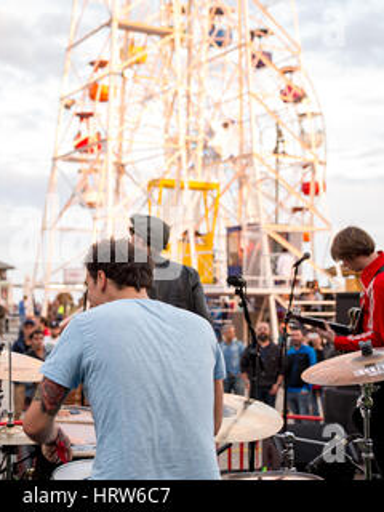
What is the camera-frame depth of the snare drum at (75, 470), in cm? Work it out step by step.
Edge pixels: (52, 472), (92, 471)
Physical span across the view ~ 17.1 cm
Apparent span = sqrt((92 - 52)**2 + (472 - 471)**2) = 40 px
Focal length ~ 690 px
Depth = focal length * physical span / apparent span = 690 * 17.1 / 40 = 295.0 cm
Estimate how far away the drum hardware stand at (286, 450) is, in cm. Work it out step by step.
Edge pixels: (286, 430), (286, 469)
Physical span across the view ~ 26.3 cm
Apparent span = 469 - 430 = 39 px
Depth = focal length * physical span / apparent span = 690 * 26.3 / 39 = 465.3 cm
